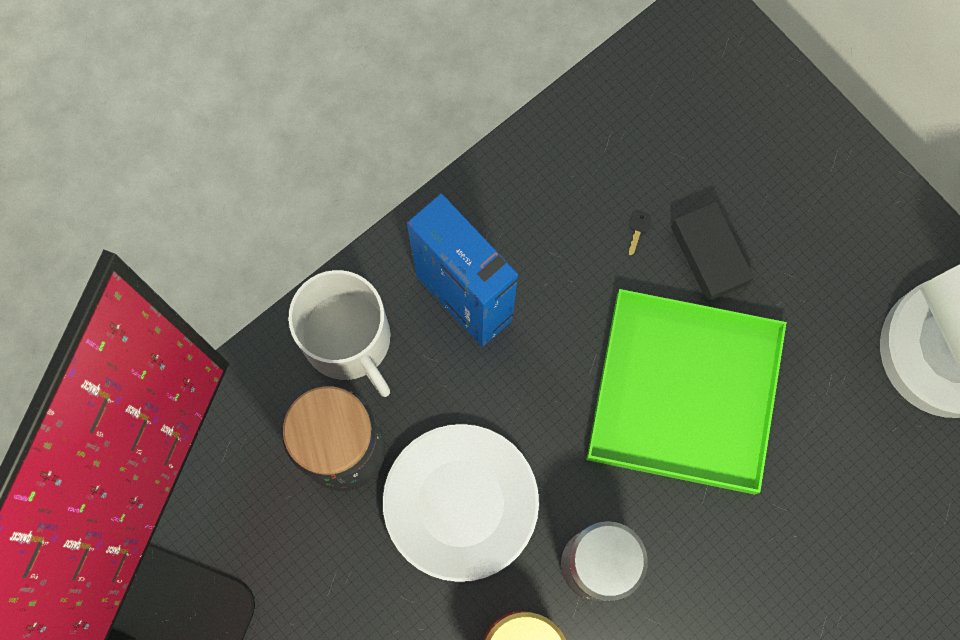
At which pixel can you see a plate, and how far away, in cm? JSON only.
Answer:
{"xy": [460, 502], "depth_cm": 118.1}

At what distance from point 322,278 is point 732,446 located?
421 millimetres

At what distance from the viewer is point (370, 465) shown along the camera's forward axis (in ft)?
3.653

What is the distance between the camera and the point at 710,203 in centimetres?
125.2

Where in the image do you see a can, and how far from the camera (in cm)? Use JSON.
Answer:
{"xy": [604, 562], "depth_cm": 105.4}

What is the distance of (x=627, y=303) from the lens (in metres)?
1.226

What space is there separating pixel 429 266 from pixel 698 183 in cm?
30.9

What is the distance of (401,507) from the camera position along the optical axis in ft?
3.843

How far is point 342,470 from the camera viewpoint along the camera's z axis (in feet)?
3.456

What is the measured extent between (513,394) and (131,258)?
3.842ft

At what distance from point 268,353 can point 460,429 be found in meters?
0.204

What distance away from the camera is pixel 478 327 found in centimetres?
114.9

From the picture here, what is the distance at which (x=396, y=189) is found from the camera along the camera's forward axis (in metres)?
2.202

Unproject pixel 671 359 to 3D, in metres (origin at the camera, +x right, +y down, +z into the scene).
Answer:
(0.186, 0.038, 1.213)

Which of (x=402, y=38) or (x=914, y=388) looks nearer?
(x=914, y=388)

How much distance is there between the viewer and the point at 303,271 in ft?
7.115

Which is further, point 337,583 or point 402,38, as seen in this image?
point 402,38

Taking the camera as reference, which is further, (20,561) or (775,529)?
(775,529)

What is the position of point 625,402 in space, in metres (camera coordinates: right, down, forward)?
(0.140, 0.080, 1.204)
